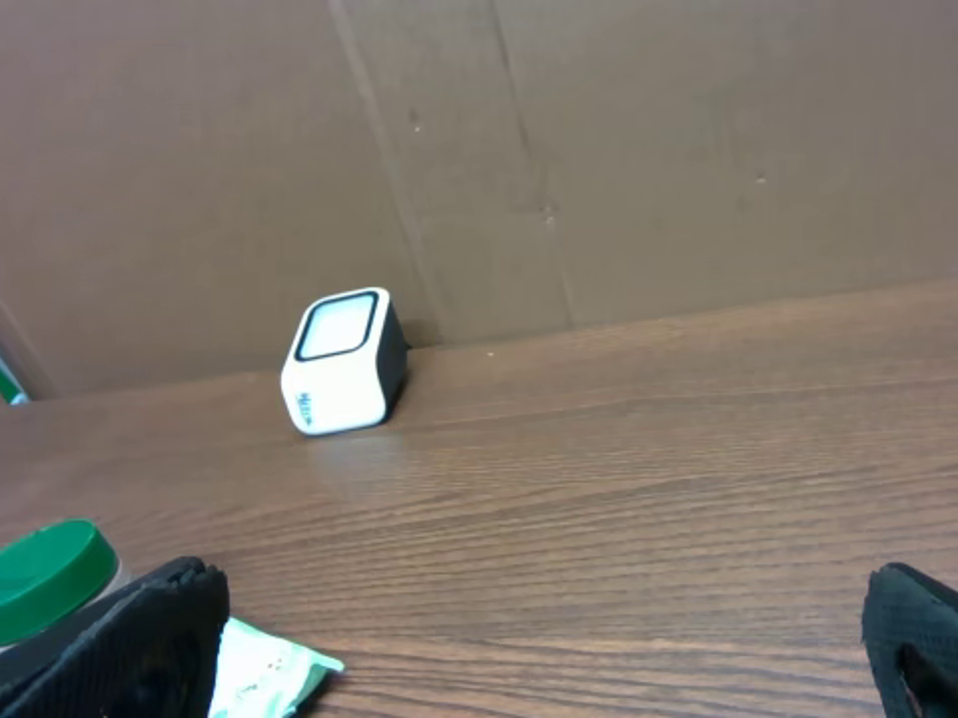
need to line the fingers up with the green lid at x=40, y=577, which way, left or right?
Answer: Left
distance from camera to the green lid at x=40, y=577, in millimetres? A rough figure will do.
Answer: 319 mm
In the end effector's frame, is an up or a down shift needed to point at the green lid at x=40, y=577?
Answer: Down
